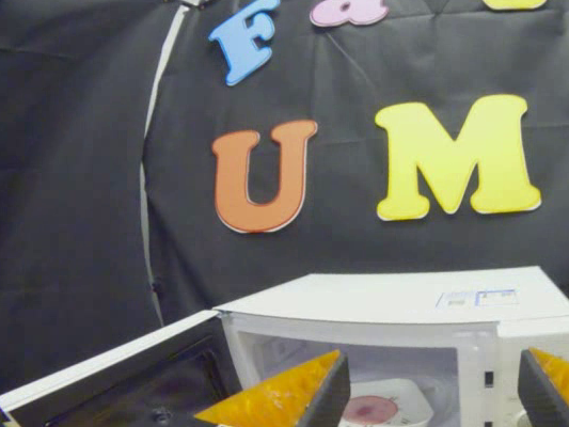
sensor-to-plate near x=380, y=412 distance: 41.6 centimetres
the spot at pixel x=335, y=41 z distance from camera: 83.9 centimetres
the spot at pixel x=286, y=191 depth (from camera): 86.2 centimetres
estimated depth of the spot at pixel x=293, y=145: 86.5 centimetres
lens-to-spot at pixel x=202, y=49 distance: 107.5 centimetres
